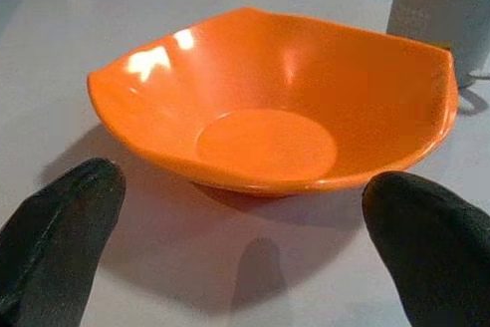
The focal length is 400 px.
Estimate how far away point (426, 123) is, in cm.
19.6
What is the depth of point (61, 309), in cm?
7.0
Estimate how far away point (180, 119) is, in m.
0.26
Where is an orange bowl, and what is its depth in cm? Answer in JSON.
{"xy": [273, 102], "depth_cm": 28.8}
